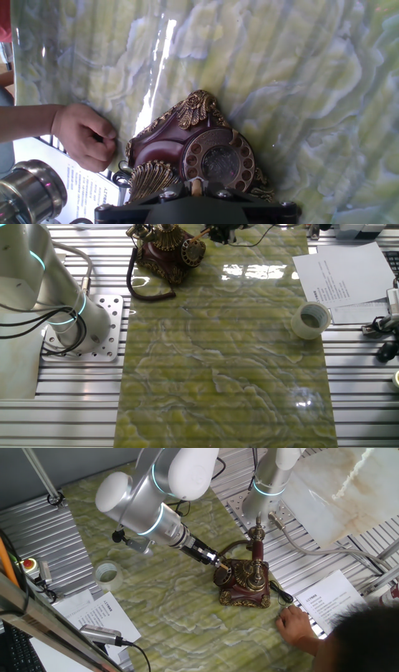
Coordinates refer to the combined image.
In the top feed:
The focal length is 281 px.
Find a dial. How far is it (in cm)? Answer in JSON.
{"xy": [219, 163], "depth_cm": 31.3}
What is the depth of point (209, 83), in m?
0.383
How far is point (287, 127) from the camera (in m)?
0.352
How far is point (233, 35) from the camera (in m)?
0.348
